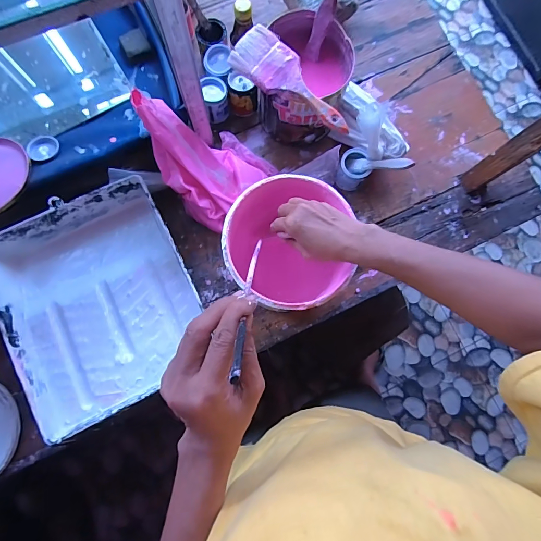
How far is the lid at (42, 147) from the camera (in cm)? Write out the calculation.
Endpoints: (25, 148), (59, 148)
Actual size ≈ 5.9 cm
Size in pixels = 59 - 25 = 34 px
Focal length ≈ 340 px
Depth = focal length × actual size / size in pixels = 340 × 5.9 / 34 = 59.0 cm
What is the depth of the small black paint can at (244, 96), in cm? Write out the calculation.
Endpoints: (235, 71), (244, 116)
Actual size ≈ 8.6 cm
Size in pixels = √((244 - 235)² + (116 - 71)²) = 46 px
Depth = focal length × actual size / size in pixels = 340 × 8.6 / 46 = 63.6 cm
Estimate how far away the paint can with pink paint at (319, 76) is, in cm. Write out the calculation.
Endpoints: (313, 10), (292, 145)
Actual size ≈ 23.7 cm
Size in pixels = √((313 - 292)² + (145 - 10)²) = 137 px
Depth = focal length × actual size / size in pixels = 340 × 23.7 / 137 = 58.8 cm
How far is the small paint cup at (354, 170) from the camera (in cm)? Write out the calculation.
Endpoints: (353, 148), (353, 191)
Actual size ≈ 8.0 cm
Size in pixels = 191 - 148 = 43 px
Depth = focal length × actual size / size in pixels = 340 × 8.0 / 43 = 63.3 cm
